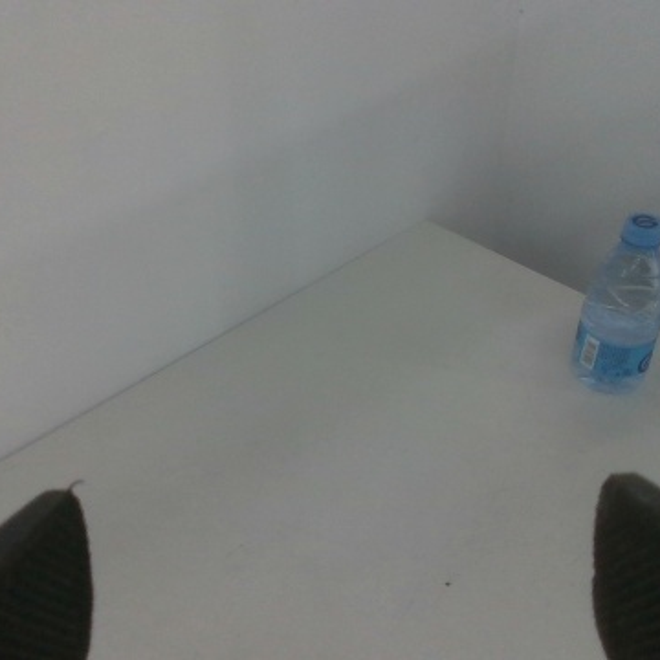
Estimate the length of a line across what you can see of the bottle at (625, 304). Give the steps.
Real size ≈ 14.7 cm
Edges: (600, 389), (652, 217)
Apparent size = √((652 - 600)² + (389 - 217)²) = 180 px
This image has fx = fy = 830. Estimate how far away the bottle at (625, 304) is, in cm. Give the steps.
Depth = focal length × real size / apparent size = 830 × 14.7 / 180 = 67.8 cm
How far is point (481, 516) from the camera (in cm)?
60.6
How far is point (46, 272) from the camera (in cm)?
61.3
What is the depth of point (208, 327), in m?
0.756
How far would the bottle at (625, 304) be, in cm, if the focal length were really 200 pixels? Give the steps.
Depth = focal length × real size / apparent size = 200 × 14.7 / 180 = 16.3 cm
